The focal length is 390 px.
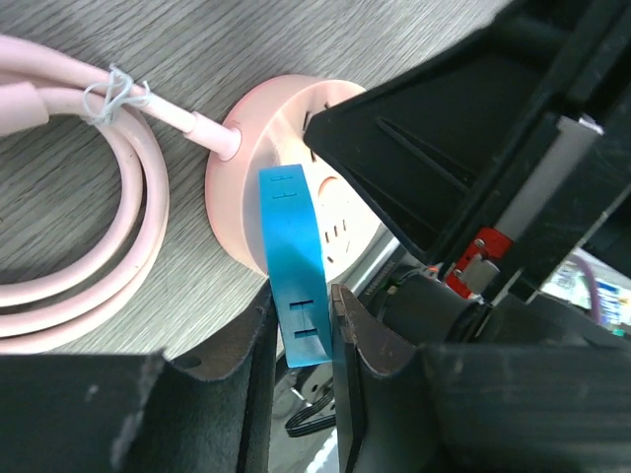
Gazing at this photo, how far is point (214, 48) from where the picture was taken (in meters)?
0.152

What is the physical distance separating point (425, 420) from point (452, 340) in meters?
0.234

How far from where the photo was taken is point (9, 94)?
101 mm

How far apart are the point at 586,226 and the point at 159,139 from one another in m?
0.141

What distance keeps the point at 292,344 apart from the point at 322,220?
75 millimetres

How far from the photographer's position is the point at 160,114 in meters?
0.135

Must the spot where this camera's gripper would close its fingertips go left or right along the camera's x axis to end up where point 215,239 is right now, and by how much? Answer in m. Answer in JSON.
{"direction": "left", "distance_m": 0.045}

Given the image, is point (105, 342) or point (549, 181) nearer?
point (549, 181)

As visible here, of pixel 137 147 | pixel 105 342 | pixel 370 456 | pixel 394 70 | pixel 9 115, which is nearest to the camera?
pixel 370 456

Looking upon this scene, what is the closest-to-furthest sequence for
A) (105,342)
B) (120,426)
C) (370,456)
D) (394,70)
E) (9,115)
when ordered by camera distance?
1. (120,426)
2. (370,456)
3. (9,115)
4. (105,342)
5. (394,70)

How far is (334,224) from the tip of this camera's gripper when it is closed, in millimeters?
53

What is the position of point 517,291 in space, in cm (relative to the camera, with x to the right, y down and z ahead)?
(4.8, 1.3, 9.2)

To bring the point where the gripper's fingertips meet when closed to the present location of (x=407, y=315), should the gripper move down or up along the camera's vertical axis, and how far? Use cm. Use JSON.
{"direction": "down", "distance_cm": 3.6}

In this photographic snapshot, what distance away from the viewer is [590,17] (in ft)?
0.251

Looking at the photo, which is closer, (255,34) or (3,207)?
(3,207)

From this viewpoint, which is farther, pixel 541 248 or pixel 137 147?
pixel 137 147

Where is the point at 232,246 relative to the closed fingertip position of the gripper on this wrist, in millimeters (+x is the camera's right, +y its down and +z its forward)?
(-34, -15, 22)

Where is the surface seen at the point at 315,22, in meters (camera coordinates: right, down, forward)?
(-0.001, -0.102, 0.181)

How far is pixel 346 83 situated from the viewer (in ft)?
0.553

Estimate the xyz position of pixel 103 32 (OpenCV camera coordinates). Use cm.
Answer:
(-7.0, -6.8, 12.5)

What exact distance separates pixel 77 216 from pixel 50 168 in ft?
0.062

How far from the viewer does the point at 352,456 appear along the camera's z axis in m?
0.075

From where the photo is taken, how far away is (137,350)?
0.174 metres

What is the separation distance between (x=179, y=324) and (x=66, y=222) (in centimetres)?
7.2

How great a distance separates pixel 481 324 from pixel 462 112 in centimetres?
17.6

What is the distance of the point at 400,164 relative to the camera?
12.6cm

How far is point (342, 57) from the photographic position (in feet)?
0.659
